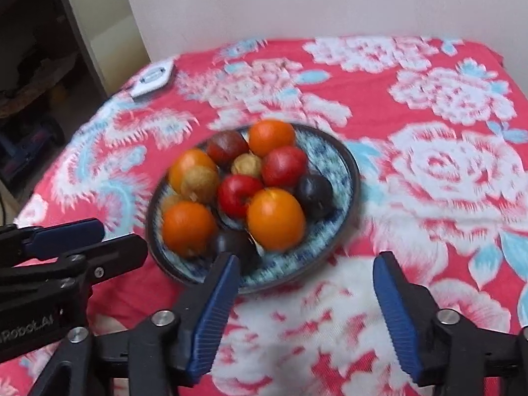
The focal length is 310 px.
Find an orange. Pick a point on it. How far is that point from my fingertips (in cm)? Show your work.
Where the fingertips would meet: pixel (310, 264), depth ~ 12.9 cm
Orange: pixel (275, 217), depth ~ 15.7 cm
Ahead = object depth - fingertip depth = 15.7 - 12.9 = 2.8 cm
Right of the fingertips ~ -1.8 cm
Down from the fingertips ~ -1.7 cm
Total distance = sqrt(ahead**2 + right**2 + down**2) = sqrt(2.8**2 + (-1.8)**2 + (-1.7)**2) = 3.7 cm
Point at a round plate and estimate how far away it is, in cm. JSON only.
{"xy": [330, 158], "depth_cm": 21.5}
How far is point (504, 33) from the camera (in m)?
0.345
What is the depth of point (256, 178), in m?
0.198
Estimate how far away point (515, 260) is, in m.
0.145
